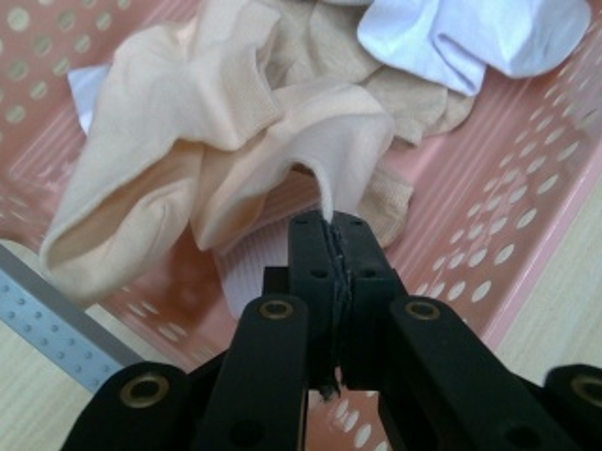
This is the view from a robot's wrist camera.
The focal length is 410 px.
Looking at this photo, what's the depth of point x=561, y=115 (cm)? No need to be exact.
17 centimeters or so.
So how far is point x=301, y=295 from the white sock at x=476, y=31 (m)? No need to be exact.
Best guess: 0.19 meters.
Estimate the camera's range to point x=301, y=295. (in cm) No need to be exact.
8 centimeters or so.
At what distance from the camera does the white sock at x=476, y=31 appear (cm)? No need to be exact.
Approximately 21 centimeters.
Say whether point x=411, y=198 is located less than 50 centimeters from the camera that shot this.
yes
